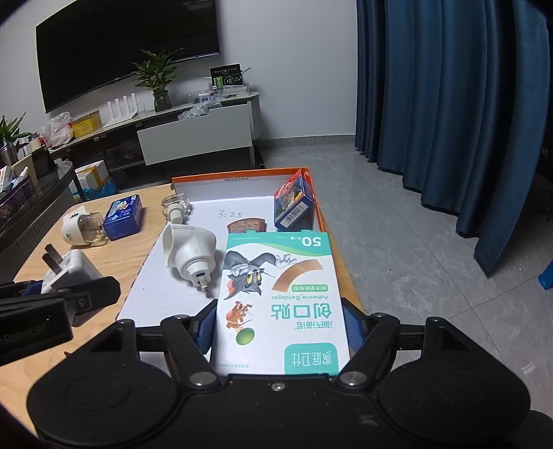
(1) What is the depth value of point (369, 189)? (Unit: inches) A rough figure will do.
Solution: It's 48in away.
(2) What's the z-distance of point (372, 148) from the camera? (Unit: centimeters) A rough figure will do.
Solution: Estimated at 145cm.
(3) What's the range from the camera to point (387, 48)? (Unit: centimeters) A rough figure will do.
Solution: I'd say 95cm.
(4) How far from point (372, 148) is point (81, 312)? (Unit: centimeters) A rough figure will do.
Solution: My estimate is 163cm.
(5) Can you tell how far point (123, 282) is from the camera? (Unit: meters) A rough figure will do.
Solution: 0.28m.
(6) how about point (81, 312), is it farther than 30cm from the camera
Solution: No.
